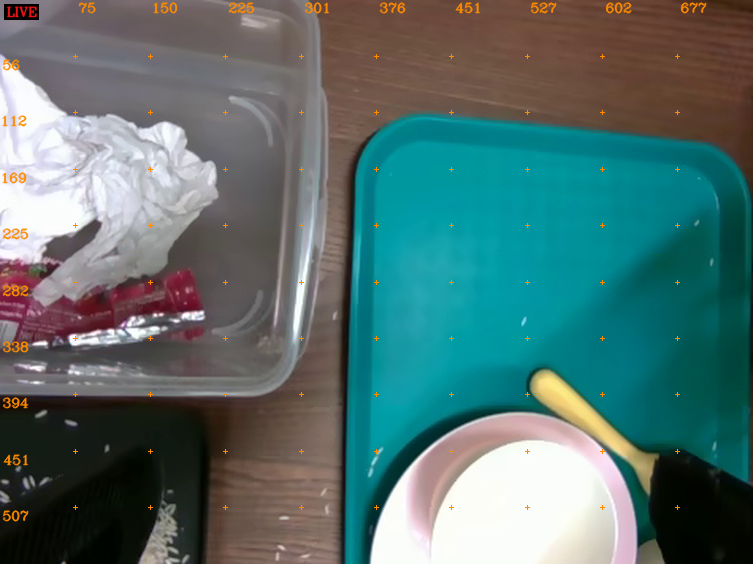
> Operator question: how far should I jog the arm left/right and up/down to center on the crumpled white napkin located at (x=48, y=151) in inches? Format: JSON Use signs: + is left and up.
{"left_in": 7.5, "up_in": 0.7}
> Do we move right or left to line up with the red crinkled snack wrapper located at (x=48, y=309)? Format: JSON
{"result": "left"}
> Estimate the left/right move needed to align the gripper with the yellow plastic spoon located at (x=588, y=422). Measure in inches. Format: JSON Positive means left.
{"left_in": -5.0}
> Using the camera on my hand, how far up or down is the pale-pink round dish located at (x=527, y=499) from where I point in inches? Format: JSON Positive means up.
{"up_in": -8.5}
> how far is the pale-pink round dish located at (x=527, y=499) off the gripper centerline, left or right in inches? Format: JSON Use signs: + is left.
{"left_in": -3.2}
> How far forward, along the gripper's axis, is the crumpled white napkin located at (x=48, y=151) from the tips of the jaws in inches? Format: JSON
{"result_in": 8.0}
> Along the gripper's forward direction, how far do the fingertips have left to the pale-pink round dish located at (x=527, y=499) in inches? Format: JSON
{"result_in": 7.2}
